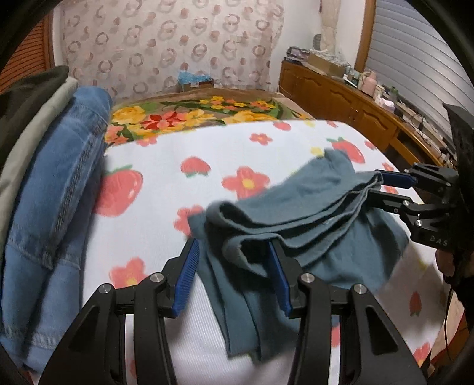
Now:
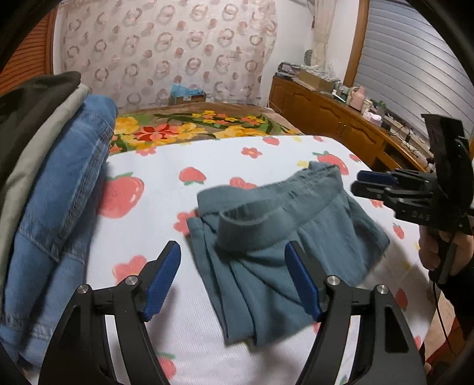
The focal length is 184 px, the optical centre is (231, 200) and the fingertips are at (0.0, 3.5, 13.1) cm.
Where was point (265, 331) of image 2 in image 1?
[270, 344]
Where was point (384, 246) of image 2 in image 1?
[403, 246]
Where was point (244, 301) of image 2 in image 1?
[248, 311]
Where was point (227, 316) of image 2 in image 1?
[229, 327]
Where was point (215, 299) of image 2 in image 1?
[218, 308]
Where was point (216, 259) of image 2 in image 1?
[217, 264]
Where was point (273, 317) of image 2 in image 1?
[279, 328]
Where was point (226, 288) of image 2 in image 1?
[229, 296]
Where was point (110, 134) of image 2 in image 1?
[103, 127]
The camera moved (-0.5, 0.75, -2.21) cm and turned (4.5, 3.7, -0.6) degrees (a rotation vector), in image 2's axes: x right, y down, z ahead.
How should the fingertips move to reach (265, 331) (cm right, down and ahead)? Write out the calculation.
Same point in image 1: (270, 344)
Lens distortion: too large to triangulate
Depth by eye ≈ 10.8 cm
Right of the camera ≈ 2.5 cm
Down from the camera ≈ 9.6 cm
From the fingertips = (right, down, depth) - fingertips = (2.5, 9.6, 10.8) - (0.0, 3.5, 13.1) = (2.5, 6.1, -2.3) cm
Would closing now pinch that exact spot? no
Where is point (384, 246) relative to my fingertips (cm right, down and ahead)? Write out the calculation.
Same point in image 1: (403, 246)
Lens distortion: too large to triangulate
Depth by eye ≈ 15.0 cm
Right of the camera ≈ 17.3 cm
Down from the camera ≈ 5.2 cm
From the fingertips = (right, down, depth) - fingertips = (17.3, 5.2, 15.0) - (0.0, 3.5, 13.1) = (17.3, 1.7, 1.9) cm
Would closing now pinch that exact spot? no
